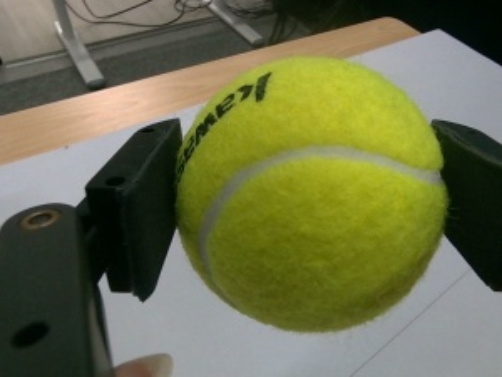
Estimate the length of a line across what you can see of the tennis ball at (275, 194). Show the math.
True size ≈ 6.6 cm
Edges: (178, 194), (445, 194)
Size in pixels = 445 − 178 = 267 px
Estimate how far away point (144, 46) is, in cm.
176.7
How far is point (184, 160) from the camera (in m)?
0.093
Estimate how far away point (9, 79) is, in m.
1.457
